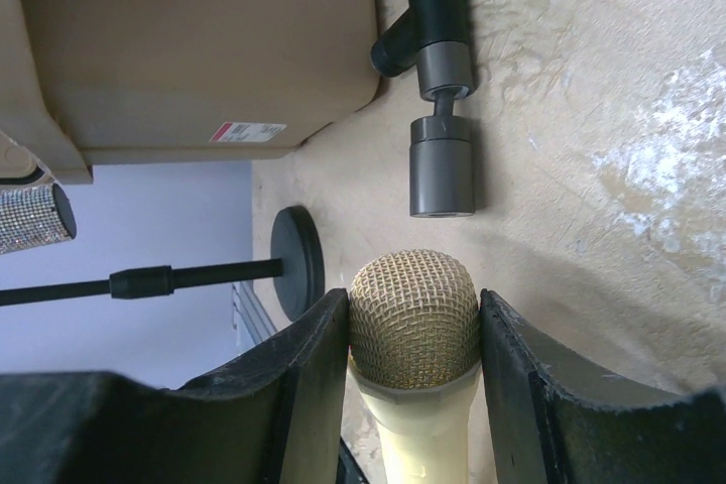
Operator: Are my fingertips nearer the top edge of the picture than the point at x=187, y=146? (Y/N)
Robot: N
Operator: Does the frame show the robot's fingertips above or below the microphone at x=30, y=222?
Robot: below
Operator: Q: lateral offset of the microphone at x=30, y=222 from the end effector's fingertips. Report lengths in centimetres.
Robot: left: 23.9
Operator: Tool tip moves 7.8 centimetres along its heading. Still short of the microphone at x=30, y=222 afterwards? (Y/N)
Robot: Y
